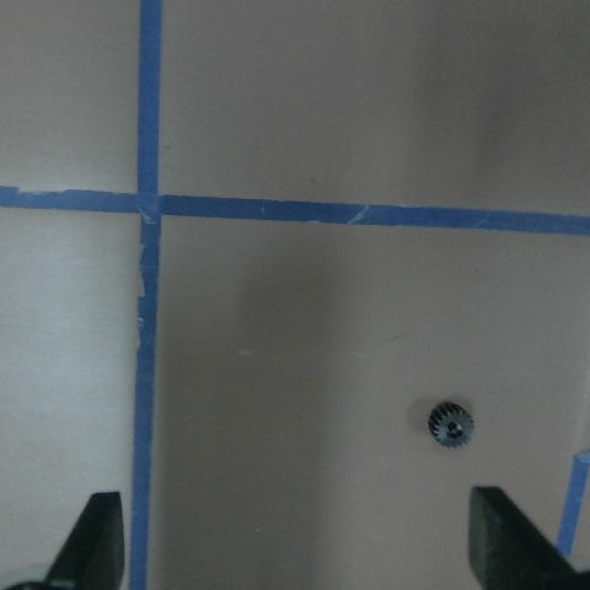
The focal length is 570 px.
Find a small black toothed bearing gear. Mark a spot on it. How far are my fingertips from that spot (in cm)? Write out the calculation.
Where the fingertips would meet: at (292, 501), depth ≈ 16.0 cm
Small black toothed bearing gear: at (450, 424), depth ≈ 30.2 cm
Ahead = object depth − fingertip depth = 30.2 − 16.0 = 14.2 cm
Right of the fingertips ≈ 9.5 cm
Down from the fingertips ≈ 1.0 cm
Total distance = √(ahead² + right² + down²) = √(14.2² + 9.5² + 1.0²) = 17.1 cm
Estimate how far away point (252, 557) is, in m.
0.321
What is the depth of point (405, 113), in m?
0.273
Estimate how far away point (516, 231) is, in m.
0.286
